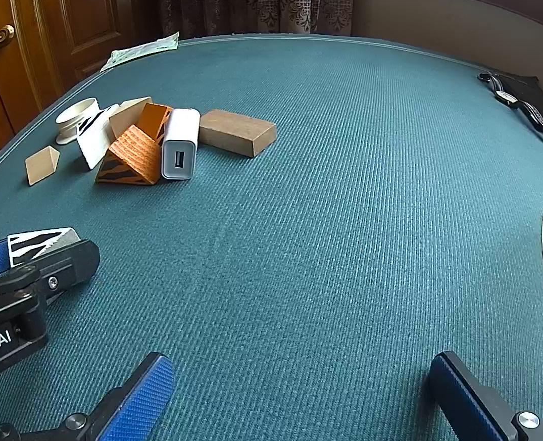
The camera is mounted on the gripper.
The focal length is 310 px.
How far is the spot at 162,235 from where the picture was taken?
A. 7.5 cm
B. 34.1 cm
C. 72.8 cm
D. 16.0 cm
D. 16.0 cm
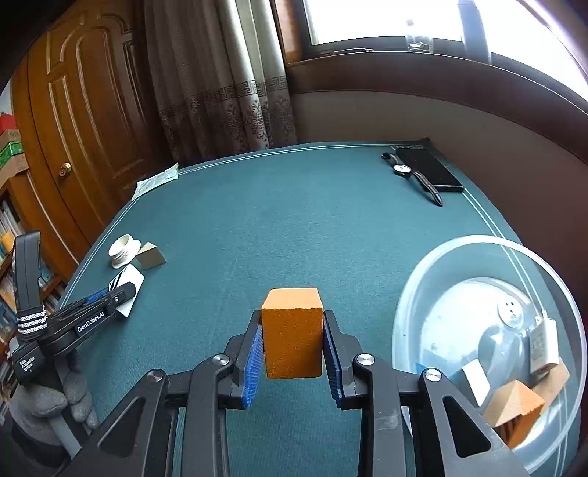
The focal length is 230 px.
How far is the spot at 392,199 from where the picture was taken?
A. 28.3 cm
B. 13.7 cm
A. 28.3 cm
